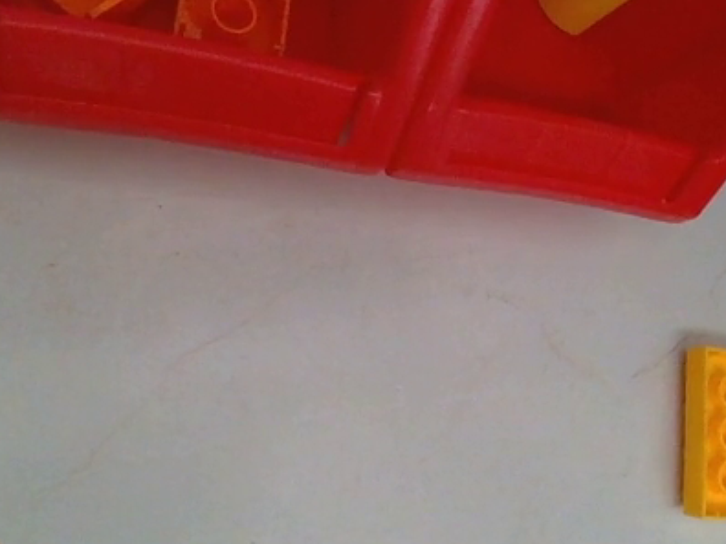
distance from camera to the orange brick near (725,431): 0.28 m
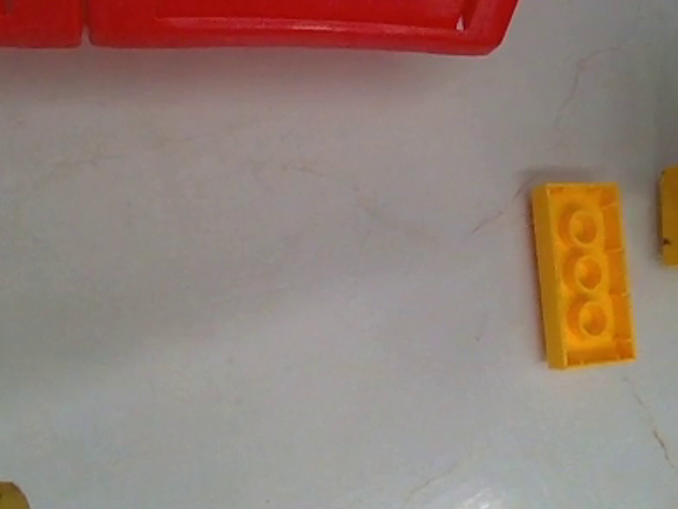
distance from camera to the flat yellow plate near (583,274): 0.24 m
